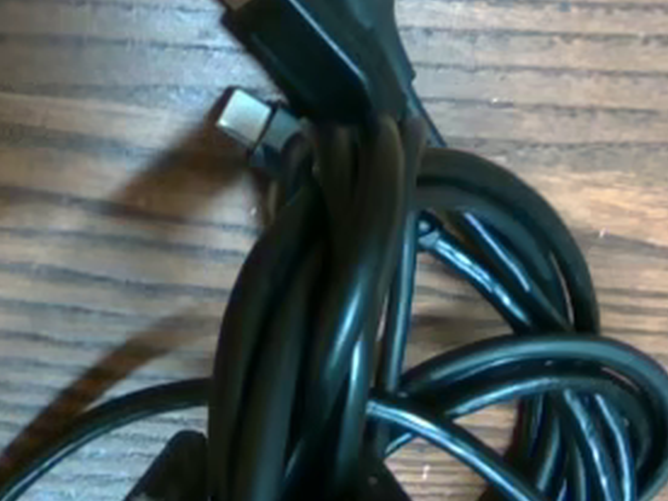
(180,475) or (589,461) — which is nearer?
(180,475)

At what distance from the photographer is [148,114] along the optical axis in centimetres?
12.5

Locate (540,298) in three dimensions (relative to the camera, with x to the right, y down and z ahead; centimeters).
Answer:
(3.6, 0.8, 14.2)

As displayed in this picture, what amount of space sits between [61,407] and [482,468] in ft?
0.23

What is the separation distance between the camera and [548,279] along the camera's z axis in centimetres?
14.1

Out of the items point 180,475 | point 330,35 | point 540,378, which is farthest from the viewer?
point 540,378

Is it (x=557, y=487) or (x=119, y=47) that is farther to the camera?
(x=557, y=487)

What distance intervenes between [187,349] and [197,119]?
1.58 inches

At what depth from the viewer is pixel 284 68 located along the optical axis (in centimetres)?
12.5

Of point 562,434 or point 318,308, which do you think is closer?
point 318,308

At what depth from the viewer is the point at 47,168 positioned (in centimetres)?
12.2

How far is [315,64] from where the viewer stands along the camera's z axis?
12.3 cm

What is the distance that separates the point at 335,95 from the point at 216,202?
0.03 m

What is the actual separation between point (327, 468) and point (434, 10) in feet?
0.28

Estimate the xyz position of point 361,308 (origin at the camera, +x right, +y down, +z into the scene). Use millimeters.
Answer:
(3, 6, 85)

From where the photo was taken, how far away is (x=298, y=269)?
8.9 cm

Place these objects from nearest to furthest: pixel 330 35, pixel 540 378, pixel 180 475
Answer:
pixel 180 475, pixel 330 35, pixel 540 378

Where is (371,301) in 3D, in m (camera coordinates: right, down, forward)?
(0.004, 0.005, 0.086)

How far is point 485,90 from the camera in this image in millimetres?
143

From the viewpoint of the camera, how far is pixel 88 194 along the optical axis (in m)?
0.13

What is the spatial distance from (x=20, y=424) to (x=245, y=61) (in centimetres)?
7.2

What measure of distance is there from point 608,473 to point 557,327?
0.03m

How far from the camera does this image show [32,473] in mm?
130
